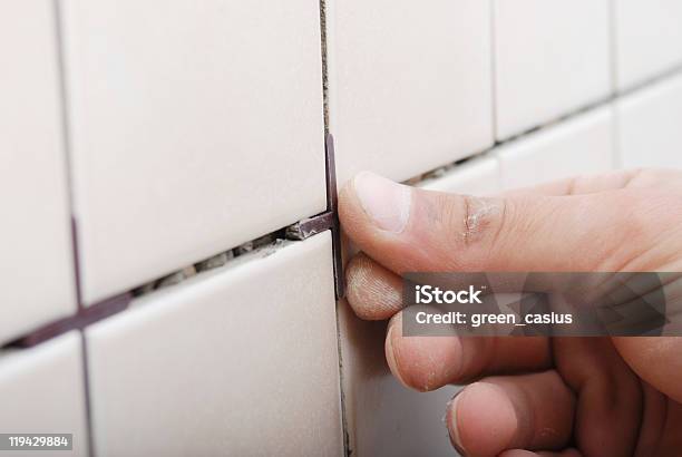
Of the pair the spot at (x=653, y=271) and the spot at (x=542, y=347), the one farther out is the spot at (x=542, y=347).
Of the spot at (x=475, y=262) and the white ceramic tile at (x=559, y=151), the one with the larger depth is the white ceramic tile at (x=559, y=151).
The depth at the spot at (x=183, y=141) is 14.9 inches.
